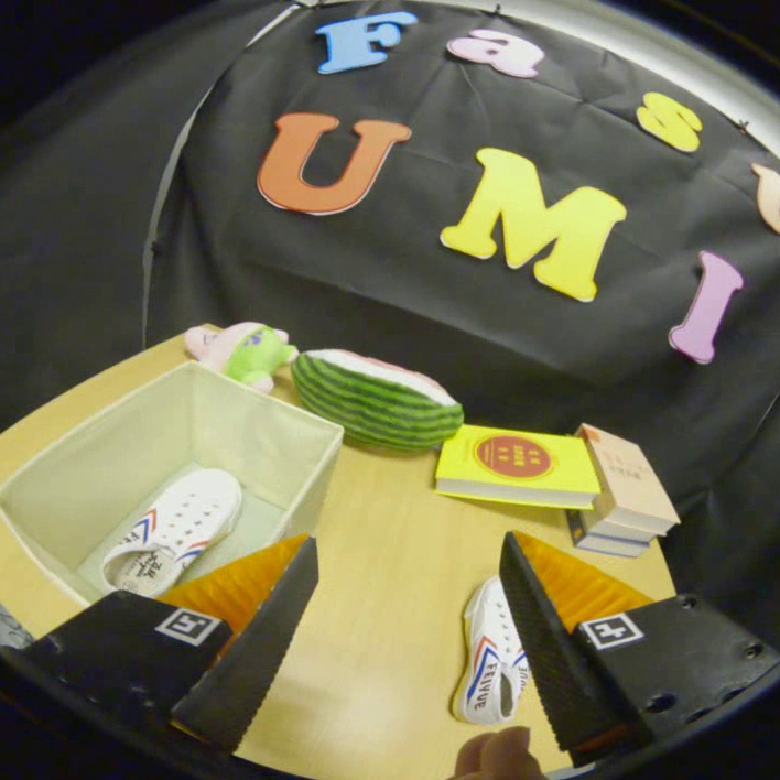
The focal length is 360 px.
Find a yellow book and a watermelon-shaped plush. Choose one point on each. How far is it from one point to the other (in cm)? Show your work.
Yellow book: at (513, 464), depth ≈ 54.3 cm
Watermelon-shaped plush: at (376, 398), depth ≈ 51.3 cm
Offset across the image ≈ 24.5 cm
Depth offset = 54.3 - 51.3 = 3.0 cm
Distance = √(offset across the image² + depth offset²) = √(24.5² + 3.0²) = 24.7 cm
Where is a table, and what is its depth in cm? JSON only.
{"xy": [381, 617], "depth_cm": 30.5}
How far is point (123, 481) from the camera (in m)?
0.263
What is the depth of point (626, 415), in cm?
76.1
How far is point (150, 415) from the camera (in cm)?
28.6
